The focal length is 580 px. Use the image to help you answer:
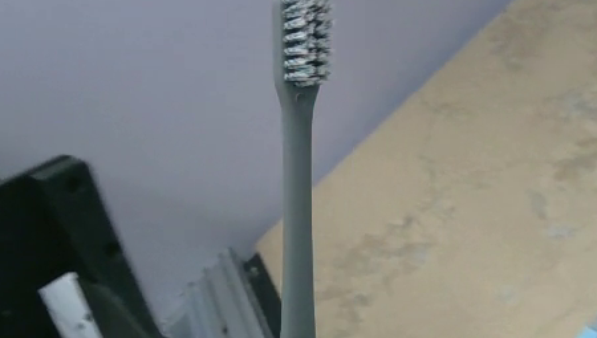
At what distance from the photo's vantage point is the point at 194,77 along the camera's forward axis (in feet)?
2.281

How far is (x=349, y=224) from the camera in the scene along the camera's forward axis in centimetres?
66.5

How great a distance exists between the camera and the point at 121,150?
2.300 ft

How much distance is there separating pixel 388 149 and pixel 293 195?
0.594m

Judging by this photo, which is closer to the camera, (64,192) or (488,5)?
(64,192)

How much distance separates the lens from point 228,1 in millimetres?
674

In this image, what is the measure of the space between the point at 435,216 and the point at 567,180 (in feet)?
0.429

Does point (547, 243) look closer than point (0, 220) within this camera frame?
No

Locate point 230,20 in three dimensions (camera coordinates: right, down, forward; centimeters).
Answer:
(-7.8, -16.9, 68.2)

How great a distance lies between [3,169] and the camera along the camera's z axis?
2.192 ft

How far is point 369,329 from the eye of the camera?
53.9cm

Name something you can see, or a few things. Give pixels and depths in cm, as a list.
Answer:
- grey toothbrush (297, 206): 13.1 cm

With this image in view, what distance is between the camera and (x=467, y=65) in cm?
71.8

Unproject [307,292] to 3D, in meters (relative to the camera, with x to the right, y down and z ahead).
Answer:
(0.002, 0.029, 0.134)

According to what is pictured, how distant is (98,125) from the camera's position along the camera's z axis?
682mm

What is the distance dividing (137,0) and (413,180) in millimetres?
359

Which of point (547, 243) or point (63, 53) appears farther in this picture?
point (63, 53)

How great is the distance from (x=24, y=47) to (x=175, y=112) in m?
0.173
